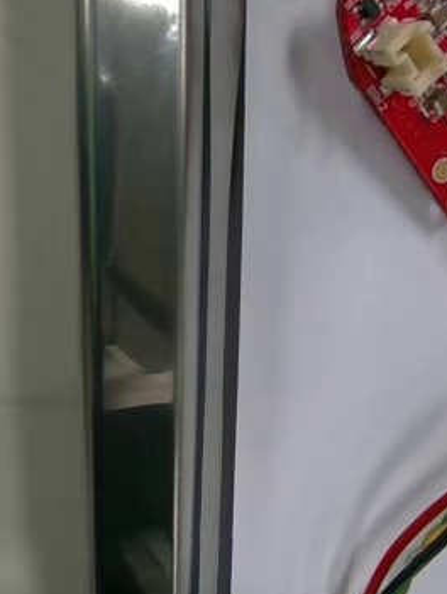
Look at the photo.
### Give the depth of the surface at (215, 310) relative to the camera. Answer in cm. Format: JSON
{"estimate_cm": 10.6}

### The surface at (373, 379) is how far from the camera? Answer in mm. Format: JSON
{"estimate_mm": 114}

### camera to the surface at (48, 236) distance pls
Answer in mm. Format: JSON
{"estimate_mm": 97}

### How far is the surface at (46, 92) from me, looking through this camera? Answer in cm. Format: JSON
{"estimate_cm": 9.2}

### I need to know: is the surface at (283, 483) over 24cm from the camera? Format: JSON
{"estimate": false}

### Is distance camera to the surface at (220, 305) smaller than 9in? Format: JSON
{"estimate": true}

